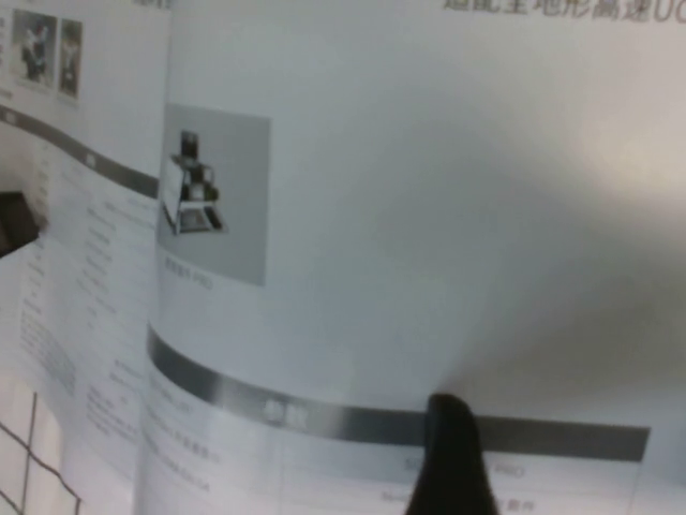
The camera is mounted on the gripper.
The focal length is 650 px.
Measure how far the point at 472,461 and the point at 436,498 are from each other. Answer in centimeters.
about 1.1 cm

The point at 445,460 is how far from the camera, in centimeters?
about 9.2 cm

Say the depth of the point at 436,498. Answer in centimeters.
about 8.4 cm

Say the depth of the point at 472,461. Answer in centimeters.
about 9.2 cm

